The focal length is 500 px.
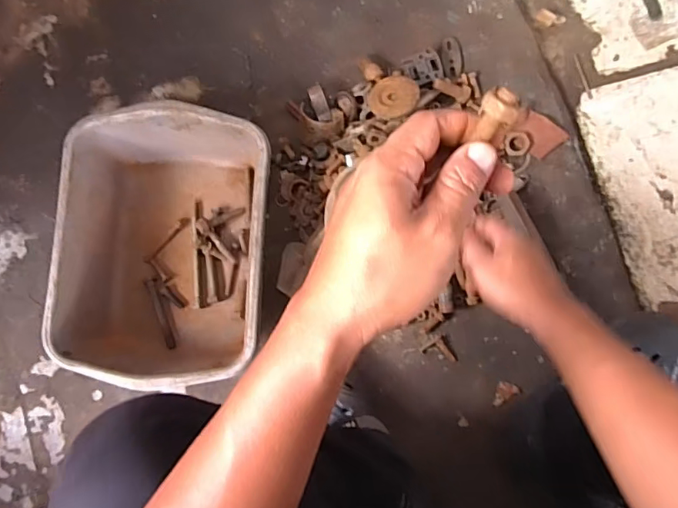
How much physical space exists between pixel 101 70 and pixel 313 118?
1.095 feet

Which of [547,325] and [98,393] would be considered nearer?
[547,325]

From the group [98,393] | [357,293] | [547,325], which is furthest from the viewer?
[98,393]

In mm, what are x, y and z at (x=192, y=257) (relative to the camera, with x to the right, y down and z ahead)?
(-208, 4, 708)

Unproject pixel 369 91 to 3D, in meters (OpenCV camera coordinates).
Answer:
(0.043, -0.228, 0.700)

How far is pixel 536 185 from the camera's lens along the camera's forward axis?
0.711 meters

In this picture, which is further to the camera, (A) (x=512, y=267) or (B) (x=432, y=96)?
(B) (x=432, y=96)

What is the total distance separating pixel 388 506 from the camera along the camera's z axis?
53.2 cm

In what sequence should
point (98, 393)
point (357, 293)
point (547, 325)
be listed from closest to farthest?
point (357, 293), point (547, 325), point (98, 393)

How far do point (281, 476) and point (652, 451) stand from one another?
0.834 feet

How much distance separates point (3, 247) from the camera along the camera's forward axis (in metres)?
0.717

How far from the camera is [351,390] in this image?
0.638 meters

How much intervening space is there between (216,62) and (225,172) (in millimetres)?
170

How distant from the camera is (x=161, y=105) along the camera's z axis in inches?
24.38

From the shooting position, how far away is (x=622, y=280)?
0.700 meters

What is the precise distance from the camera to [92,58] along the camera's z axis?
2.452ft

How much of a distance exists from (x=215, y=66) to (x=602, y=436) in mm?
673

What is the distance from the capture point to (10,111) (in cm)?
73.4

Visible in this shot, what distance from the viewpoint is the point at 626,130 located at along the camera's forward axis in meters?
0.739

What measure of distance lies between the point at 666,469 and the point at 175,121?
0.605 metres

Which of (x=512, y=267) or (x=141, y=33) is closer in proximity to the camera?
(x=512, y=267)

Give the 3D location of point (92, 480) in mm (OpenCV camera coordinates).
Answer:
(-144, 133, 290)

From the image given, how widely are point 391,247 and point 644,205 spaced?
2.142ft
